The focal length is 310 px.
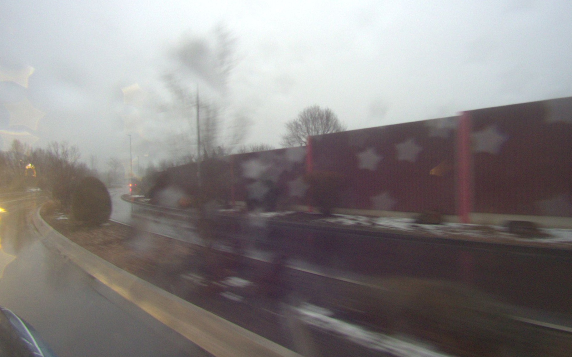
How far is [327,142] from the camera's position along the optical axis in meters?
12.9

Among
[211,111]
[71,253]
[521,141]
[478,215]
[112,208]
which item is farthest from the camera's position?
[71,253]

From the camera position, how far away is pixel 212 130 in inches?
174

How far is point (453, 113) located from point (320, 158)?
5.17 metres

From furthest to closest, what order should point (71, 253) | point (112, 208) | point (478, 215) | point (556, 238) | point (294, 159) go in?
point (71, 253), point (294, 159), point (112, 208), point (478, 215), point (556, 238)

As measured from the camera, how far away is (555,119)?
8.23m

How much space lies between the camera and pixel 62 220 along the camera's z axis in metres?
12.3

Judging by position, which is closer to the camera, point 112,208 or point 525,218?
point 525,218

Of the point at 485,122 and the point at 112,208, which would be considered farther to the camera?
the point at 112,208

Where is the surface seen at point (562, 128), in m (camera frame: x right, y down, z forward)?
(7.02, -1.23, 8.14)

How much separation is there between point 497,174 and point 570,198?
1.62m

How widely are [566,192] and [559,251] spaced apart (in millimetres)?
2782

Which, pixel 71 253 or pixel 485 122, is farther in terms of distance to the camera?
pixel 71 253

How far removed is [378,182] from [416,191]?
53.8 inches

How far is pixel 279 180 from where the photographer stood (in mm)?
15018

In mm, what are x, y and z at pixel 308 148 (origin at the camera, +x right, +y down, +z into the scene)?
(959, -1296, 13686)

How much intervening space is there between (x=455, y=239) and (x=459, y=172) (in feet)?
10.0

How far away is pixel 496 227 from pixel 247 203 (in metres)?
6.72

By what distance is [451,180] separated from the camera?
32.3 ft

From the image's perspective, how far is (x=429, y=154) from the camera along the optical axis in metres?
10.3

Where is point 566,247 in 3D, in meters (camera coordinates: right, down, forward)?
(5.47, 1.31, 6.24)

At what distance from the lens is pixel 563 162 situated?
321 inches

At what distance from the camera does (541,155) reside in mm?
8431
